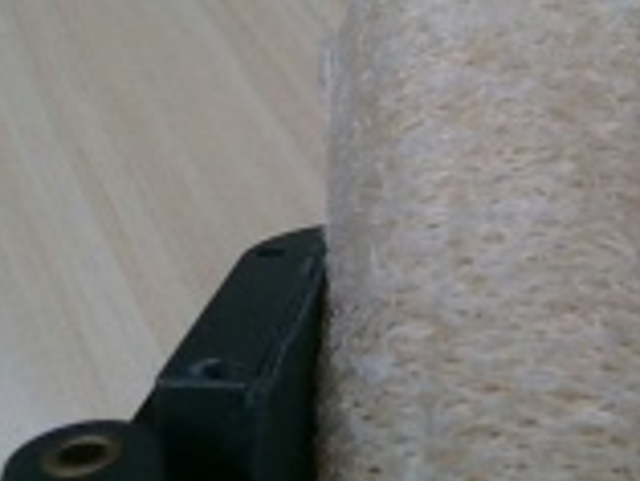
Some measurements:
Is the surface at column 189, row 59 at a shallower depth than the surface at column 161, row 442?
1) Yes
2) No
2
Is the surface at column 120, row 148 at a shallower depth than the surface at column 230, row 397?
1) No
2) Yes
1
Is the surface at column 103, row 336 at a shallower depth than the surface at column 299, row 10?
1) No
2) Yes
2
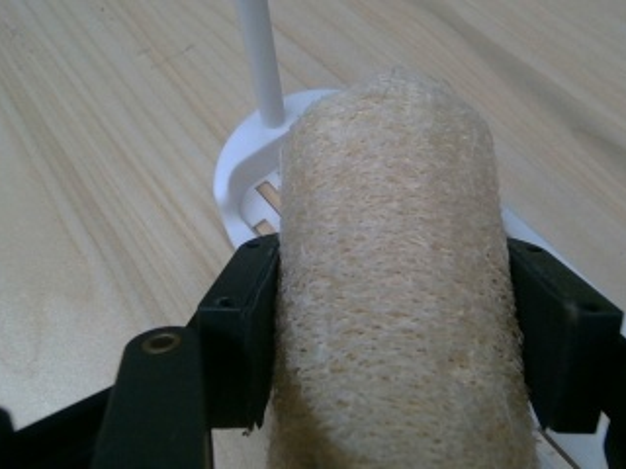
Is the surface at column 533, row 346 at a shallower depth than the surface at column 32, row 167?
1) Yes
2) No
1
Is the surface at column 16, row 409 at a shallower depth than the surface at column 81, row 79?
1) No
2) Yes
2
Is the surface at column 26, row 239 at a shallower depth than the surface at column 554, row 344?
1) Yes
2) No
2
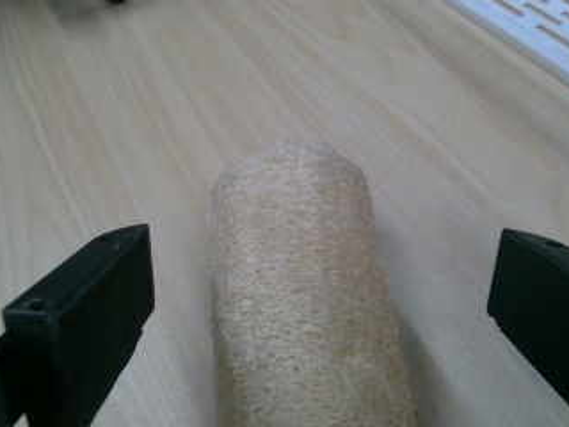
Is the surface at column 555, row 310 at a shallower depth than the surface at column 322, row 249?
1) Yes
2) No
1
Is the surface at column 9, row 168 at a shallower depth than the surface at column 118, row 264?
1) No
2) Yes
1
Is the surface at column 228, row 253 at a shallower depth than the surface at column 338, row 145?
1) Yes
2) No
1
